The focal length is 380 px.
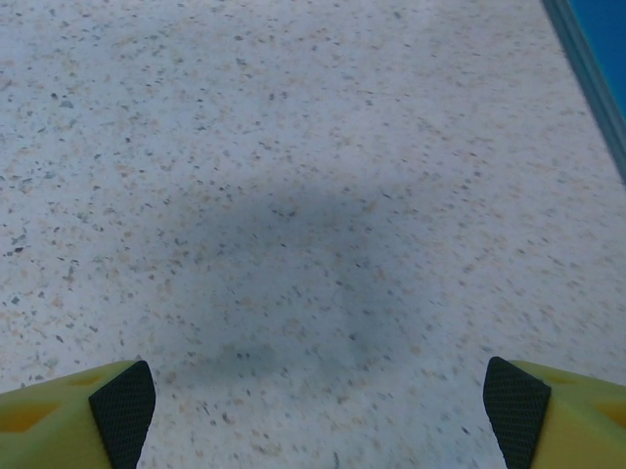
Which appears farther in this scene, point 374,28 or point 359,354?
point 374,28

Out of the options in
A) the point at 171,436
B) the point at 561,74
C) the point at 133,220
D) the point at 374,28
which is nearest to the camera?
the point at 171,436

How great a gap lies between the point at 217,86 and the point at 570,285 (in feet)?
0.684

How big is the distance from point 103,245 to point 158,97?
77 mm

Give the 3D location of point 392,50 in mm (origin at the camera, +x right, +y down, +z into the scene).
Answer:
(46, -110, 222)

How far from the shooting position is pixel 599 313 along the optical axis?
196mm

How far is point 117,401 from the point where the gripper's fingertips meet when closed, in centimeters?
4.4

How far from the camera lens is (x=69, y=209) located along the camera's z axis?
0.159 m

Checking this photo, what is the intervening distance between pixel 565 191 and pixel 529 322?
0.084 metres

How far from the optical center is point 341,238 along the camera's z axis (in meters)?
0.180

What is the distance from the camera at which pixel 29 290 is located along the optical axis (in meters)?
0.147

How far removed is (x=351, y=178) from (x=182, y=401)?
0.124 m

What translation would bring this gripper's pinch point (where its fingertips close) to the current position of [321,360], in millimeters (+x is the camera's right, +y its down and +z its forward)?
(2, 17, 68)

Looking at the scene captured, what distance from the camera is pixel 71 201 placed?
161 millimetres

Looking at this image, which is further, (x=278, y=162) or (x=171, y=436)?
(x=278, y=162)

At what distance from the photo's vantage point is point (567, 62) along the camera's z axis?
250mm

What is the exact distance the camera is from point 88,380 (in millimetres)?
79

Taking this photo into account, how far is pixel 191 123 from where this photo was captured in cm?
18.2

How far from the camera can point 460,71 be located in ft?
0.747

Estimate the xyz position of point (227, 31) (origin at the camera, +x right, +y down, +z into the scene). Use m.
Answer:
(-0.046, -0.110, 0.203)

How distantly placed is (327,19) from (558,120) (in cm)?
15.3

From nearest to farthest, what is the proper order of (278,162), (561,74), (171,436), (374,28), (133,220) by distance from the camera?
(171,436)
(133,220)
(278,162)
(374,28)
(561,74)

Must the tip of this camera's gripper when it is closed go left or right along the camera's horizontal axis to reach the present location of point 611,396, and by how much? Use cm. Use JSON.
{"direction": "right", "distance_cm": 5.3}

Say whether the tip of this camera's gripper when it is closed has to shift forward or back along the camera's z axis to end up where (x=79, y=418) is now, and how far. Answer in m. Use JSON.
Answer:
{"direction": "back", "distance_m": 0.027}

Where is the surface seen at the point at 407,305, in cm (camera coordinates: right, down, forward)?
(4.3, 3.1, 17.6)

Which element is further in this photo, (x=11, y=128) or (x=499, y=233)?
(x=499, y=233)

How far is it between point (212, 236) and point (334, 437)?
97 millimetres
